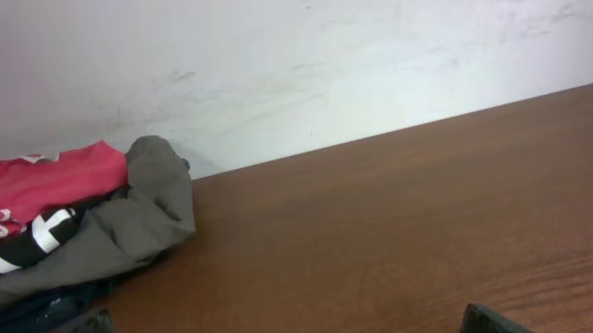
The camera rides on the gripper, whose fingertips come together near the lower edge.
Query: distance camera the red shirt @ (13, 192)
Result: 38.8 cm
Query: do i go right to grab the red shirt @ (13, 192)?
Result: no
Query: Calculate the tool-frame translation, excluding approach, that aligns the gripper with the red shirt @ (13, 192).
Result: 30.4 cm to the left, then 9.3 cm down
